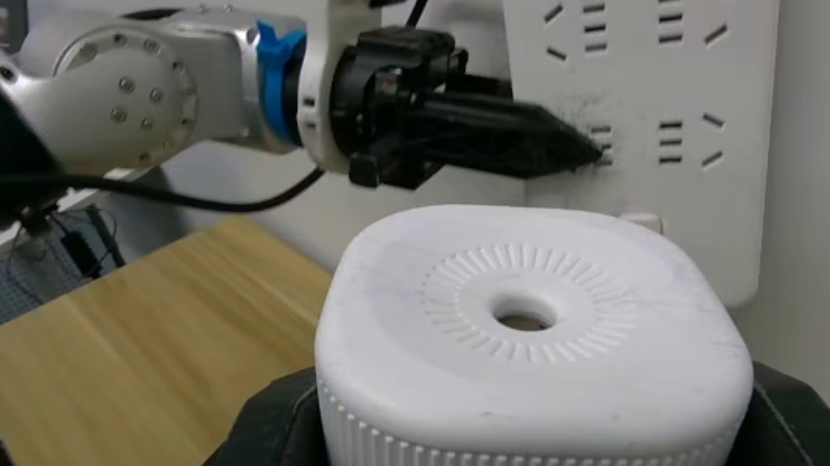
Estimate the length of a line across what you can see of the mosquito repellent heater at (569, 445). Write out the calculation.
Actual size ≈ 4.9 cm
Edges: (326, 445), (732, 445)
Size in the image = 732 − 326 = 406 px
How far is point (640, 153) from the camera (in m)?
0.243
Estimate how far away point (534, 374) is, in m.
0.070
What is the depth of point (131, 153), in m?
0.250
